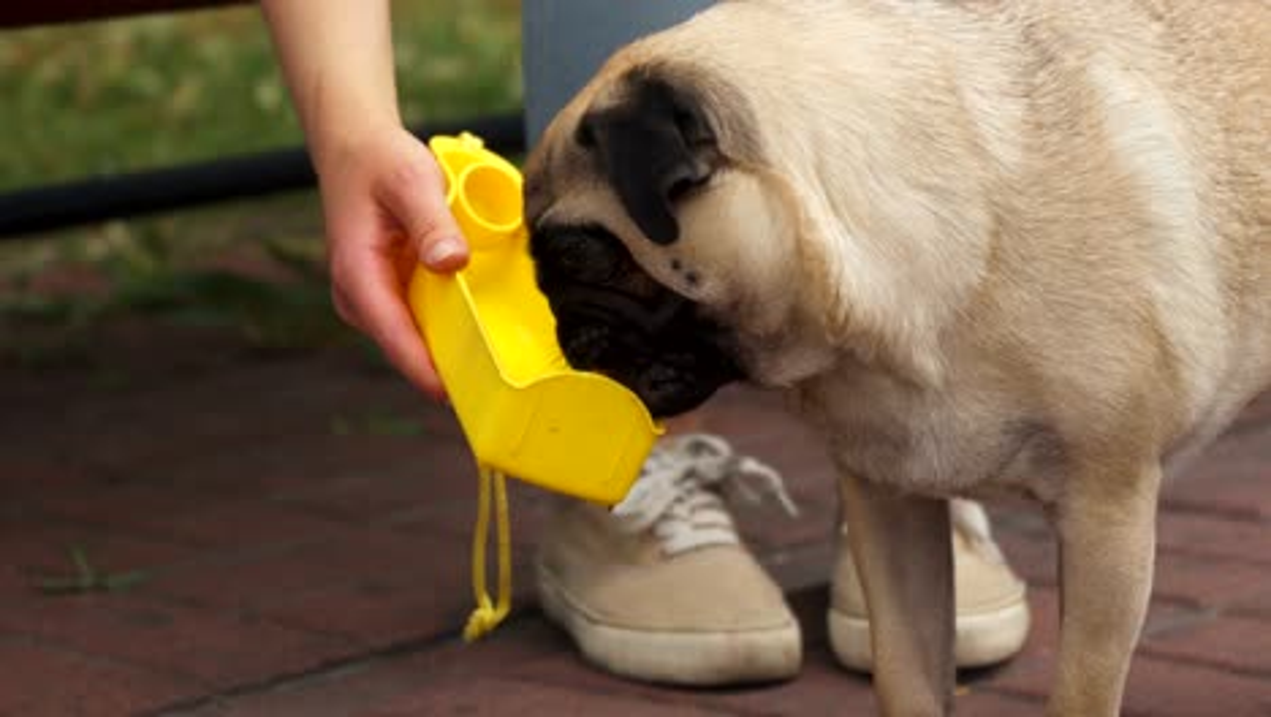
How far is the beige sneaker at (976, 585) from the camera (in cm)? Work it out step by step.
Opposite edges: (829, 587), (1027, 589)
Real size across the line of sight ≈ 25.6 cm
Apparent size = √((1027 − 829)² + (589 − 587)²) = 198 px
Focal length ≈ 2550 px
Distance = focal length × real size / apparent size = 2550 × 25.6 / 198 = 329.7 cm
